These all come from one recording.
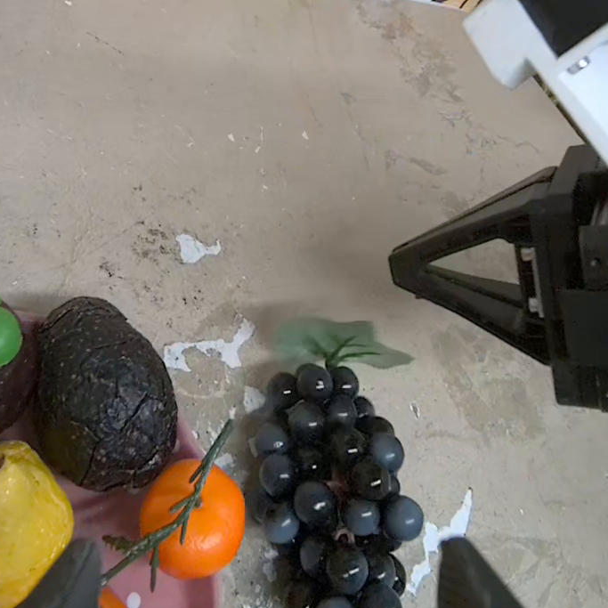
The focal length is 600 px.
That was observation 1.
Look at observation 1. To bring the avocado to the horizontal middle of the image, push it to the right.
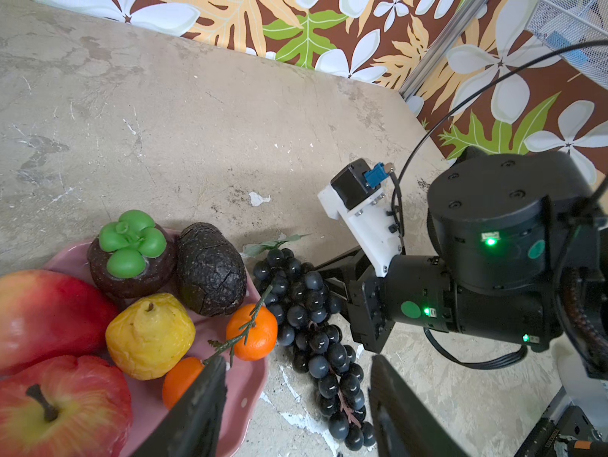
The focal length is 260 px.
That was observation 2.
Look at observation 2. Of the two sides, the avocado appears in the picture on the left.
